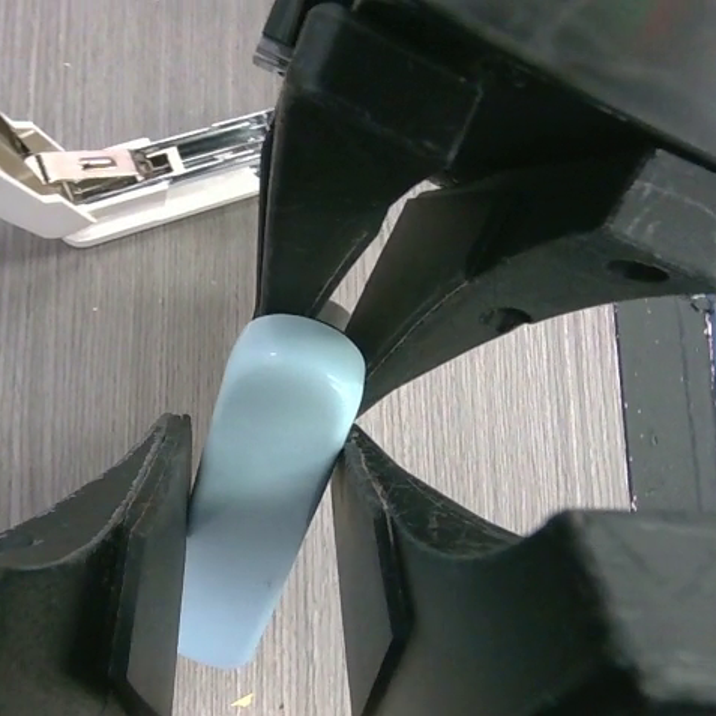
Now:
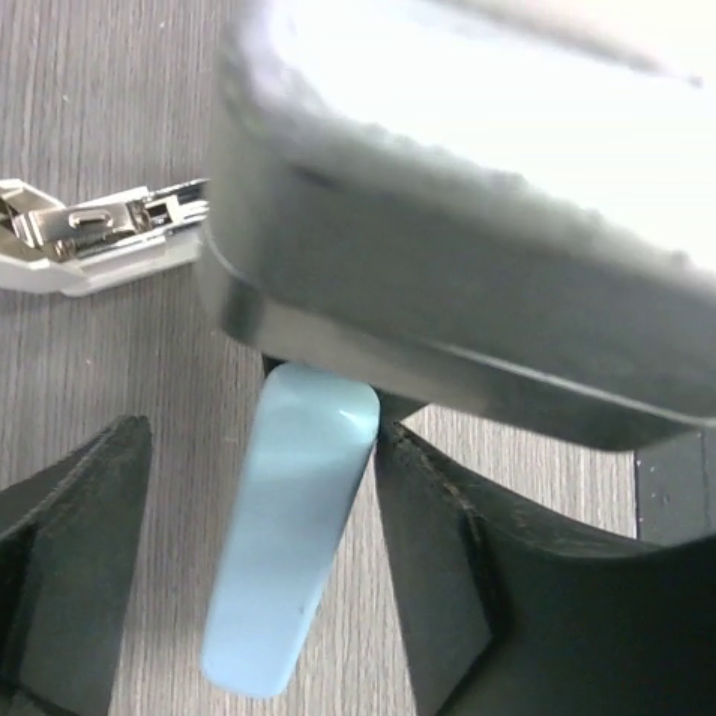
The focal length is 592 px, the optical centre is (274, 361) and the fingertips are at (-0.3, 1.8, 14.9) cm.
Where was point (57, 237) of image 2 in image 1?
[65, 179]
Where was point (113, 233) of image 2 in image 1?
[118, 178]
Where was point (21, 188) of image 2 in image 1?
[33, 130]
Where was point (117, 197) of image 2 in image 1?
[121, 146]
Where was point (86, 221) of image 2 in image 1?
[92, 165]
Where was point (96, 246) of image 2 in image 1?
[102, 192]
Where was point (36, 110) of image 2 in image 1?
[40, 76]
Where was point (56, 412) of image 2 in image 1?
[65, 357]
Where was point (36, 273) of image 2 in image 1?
[49, 208]
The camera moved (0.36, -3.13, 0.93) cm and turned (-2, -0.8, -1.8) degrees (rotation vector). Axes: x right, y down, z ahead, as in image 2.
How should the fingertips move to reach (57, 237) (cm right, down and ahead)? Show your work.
Match in image 1: (65, 179)
Lens distortion: small
With the camera's turn undone = (65, 179) rotated by (2, 0.8, 1.8) degrees = (78, 151)
Shift in y = 151 - 237 = -86 px
Pixels from centre = 151 - 361 = -210 px
Depth = (focal length * move down - pixels from centre * move ahead) / shift = (592 * (-3.13) - (-210) * 0.93) / (-86) = (-1852.96 - (-195.3)) / (-86) = -1657.66 / (-86) = 19.3 cm
Right of the camera = (x - centre x) * depth / focal length = (57 - 274) * 19.3 / 592 = -7.1 cm
Down from the camera = (y - centre y) * depth / focal length = (237 - 361) * 19.3 / 592 = -4.0 cm
From the fingertips = (right, down, depth) - fingertips = (-7.1, -4.0, 19.3) - (-0.3, 1.8, 14.9) = (-6.8, -5.8, 4.4) cm
Would the fingertips close on that exact spot? no
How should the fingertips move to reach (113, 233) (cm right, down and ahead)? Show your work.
Match in image 1: (118, 178)
Lens distortion: small
With the camera's turn undone = (118, 178) rotated by (2, 0.8, 1.8) degrees = (131, 151)
Shift in y = 151 - 233 = -82 px
Pixels from centre = 151 - 361 = -210 px
Depth = (focal length * move down - pixels from centre * move ahead) / shift = (592 * (-3.13) - (-210) * 0.93) / (-82) = (-1852.96 - (-195.3)) / (-82) = -1657.66 / (-82) = 20.2 cm
Right of the camera = (x - centre x) * depth / focal length = (113 - 274) * 20.2 / 592 = -5.5 cm
Down from the camera = (y - centre y) * depth / focal length = (233 - 361) * 20.2 / 592 = -4.4 cm
From the fingertips = (right, down, depth) - fingertips = (-5.5, -4.4, 20.2) - (-0.3, 1.8, 14.9) = (-5.2, -6.2, 5.3) cm
Would the fingertips close on that exact spot? no
